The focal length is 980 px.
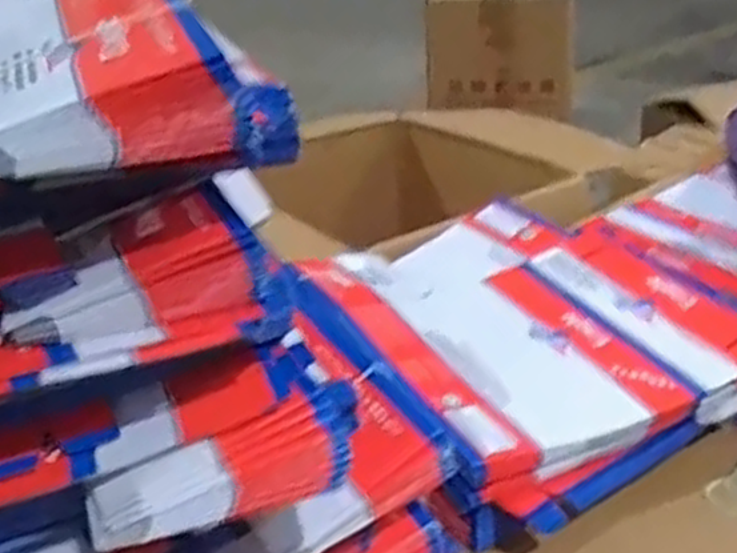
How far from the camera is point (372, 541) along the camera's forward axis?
21.76 inches

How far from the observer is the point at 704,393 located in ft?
2.42

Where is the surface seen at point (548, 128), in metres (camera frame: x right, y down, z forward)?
(0.262, -0.217, 1.424)

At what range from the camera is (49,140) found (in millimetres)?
347

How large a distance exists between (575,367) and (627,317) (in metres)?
0.07

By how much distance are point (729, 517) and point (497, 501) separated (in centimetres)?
18.6

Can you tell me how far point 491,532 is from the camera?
27.44 inches

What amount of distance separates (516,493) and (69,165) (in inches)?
17.12

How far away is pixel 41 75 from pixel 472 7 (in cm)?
199.5

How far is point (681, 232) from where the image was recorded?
111.9 centimetres

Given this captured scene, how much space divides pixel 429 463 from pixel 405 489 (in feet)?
0.06

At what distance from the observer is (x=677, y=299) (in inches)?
33.09

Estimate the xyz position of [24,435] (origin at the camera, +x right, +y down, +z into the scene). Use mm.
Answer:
(-153, 70, 437)

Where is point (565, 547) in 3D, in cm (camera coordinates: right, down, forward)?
(14.0, 19.1, 70.5)

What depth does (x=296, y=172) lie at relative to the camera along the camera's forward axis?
1412 mm

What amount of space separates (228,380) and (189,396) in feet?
0.06

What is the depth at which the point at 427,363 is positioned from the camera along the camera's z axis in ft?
2.53

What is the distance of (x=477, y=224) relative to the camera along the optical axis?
99.0 centimetres
